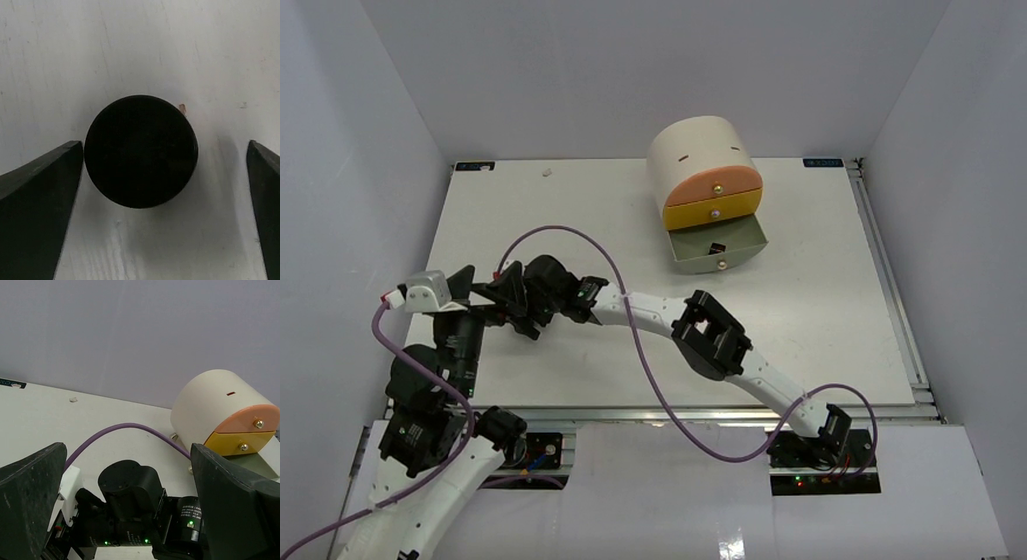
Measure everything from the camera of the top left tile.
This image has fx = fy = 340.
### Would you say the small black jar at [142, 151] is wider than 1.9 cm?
Yes.

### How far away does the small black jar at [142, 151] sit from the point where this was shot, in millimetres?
About 131 mm.

